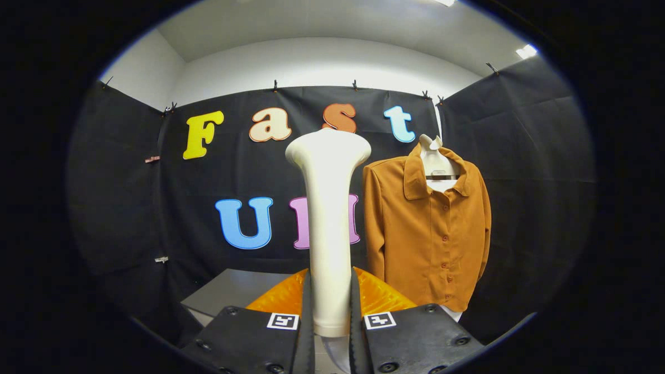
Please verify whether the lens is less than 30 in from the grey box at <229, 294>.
yes
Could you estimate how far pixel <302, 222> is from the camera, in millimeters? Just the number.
925
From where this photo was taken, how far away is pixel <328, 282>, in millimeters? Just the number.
109
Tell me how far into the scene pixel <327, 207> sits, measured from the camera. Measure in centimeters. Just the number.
13.8
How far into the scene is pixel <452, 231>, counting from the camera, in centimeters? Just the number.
41.9
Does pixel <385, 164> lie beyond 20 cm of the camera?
yes
